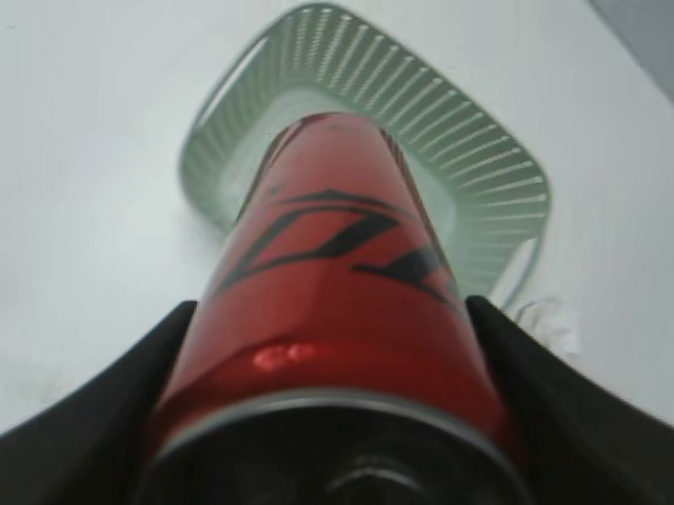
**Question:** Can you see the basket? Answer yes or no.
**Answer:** yes

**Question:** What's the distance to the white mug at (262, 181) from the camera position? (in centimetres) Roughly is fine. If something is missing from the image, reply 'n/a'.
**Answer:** n/a

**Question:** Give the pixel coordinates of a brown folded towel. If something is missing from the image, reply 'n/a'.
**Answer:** n/a

